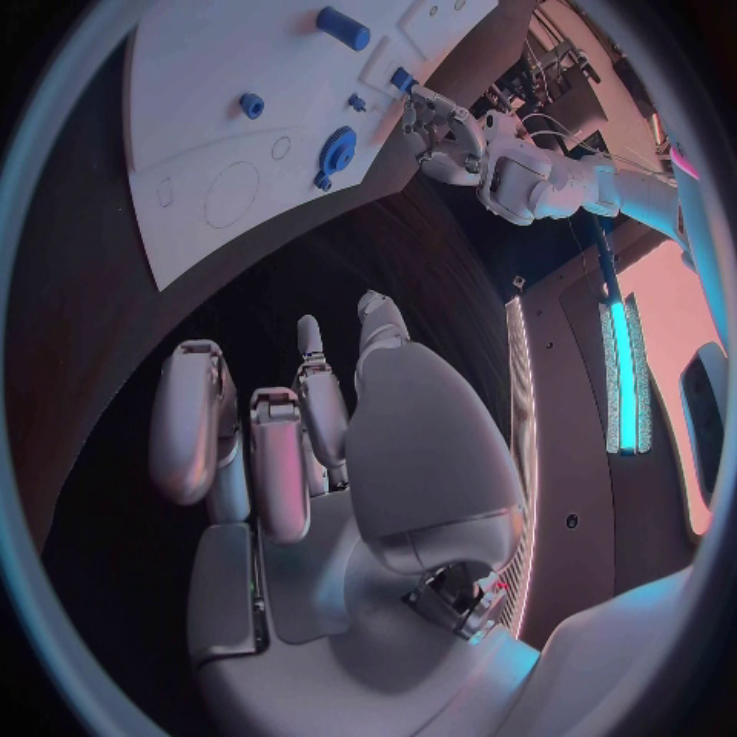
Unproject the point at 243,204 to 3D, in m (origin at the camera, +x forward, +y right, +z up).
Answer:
(0.173, -0.127, 0.140)

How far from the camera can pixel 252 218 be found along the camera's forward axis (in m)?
0.203

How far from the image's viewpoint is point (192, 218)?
5.02 inches

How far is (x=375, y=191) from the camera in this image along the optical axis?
510mm

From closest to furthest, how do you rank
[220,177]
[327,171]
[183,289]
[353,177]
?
[220,177] → [183,289] → [327,171] → [353,177]

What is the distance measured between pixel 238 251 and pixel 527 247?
9.916 feet

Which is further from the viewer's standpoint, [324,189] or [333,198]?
[333,198]

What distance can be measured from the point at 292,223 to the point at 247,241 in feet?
0.321

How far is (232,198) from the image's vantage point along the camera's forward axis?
0.154 m

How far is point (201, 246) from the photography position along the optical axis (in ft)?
0.530

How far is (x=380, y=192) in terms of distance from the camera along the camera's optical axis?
21.55 inches

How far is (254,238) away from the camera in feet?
0.822

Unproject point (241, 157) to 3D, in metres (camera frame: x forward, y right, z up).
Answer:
(0.126, -0.105, 0.147)

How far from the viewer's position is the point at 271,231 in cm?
27.3

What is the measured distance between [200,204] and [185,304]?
0.123 meters

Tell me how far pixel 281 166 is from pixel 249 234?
9.2 cm

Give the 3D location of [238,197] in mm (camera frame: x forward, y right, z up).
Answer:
(159, -124, 138)

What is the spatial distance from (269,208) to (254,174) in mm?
63

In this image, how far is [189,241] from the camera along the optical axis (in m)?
0.142

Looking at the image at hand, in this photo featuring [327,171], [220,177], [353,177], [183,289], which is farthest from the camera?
[353,177]

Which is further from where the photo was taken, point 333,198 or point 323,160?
point 333,198

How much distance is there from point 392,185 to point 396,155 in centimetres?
18.0
